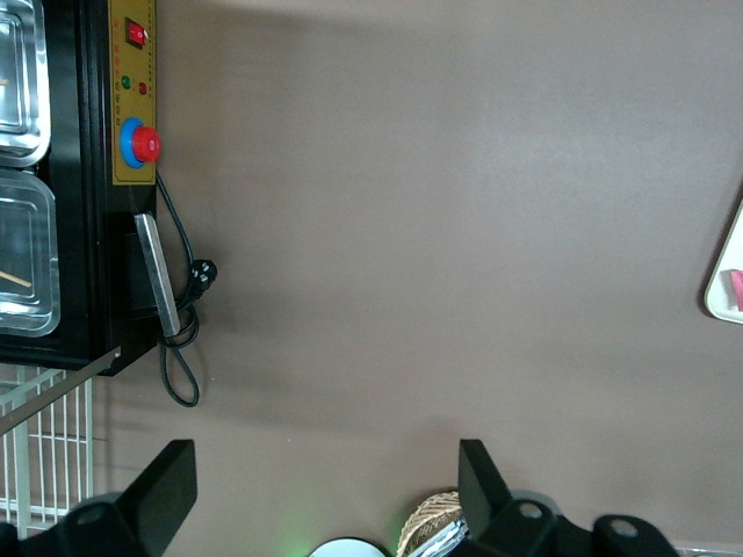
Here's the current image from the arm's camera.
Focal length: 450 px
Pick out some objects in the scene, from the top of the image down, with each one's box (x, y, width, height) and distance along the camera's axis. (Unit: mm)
1. clear plastic container: [0, 169, 59, 168]; 484 mm
2. white wire basket: [0, 364, 94, 174]; 701 mm
3. woven wicker basket: [396, 491, 66, 66]; 648 mm

